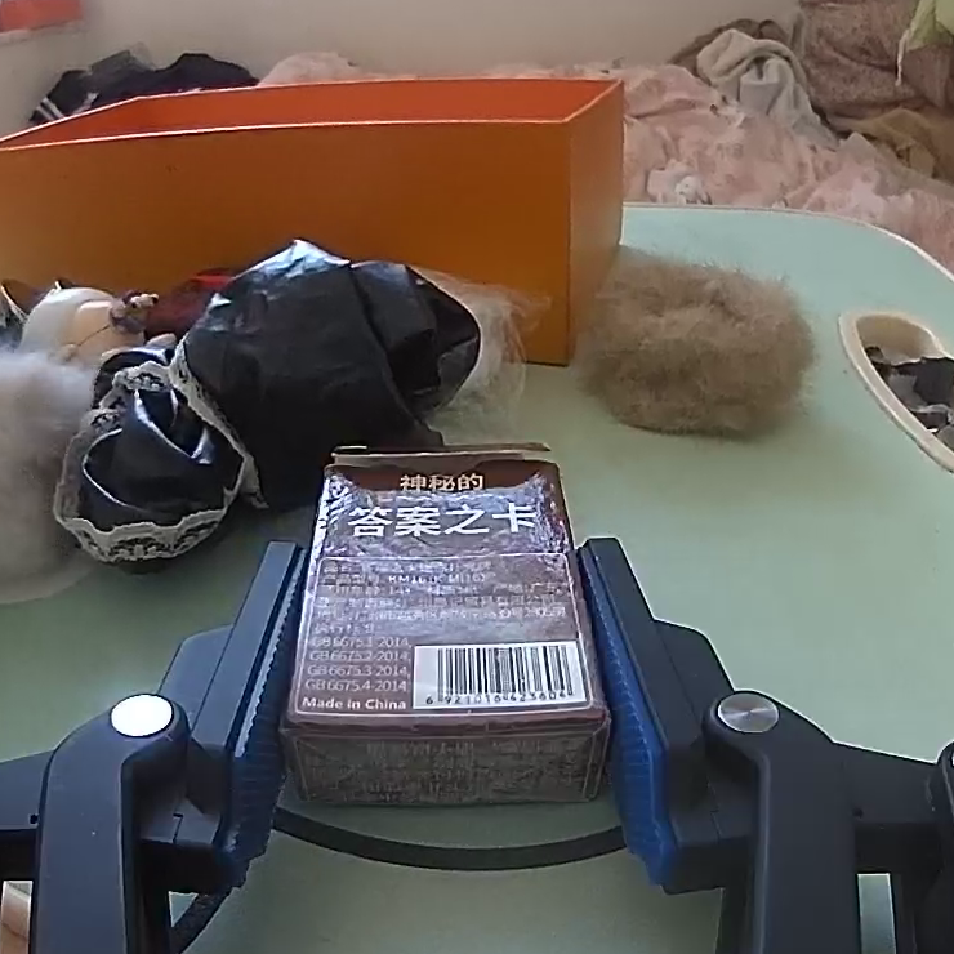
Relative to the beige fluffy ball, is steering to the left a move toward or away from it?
away from
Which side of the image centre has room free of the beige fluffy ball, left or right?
left
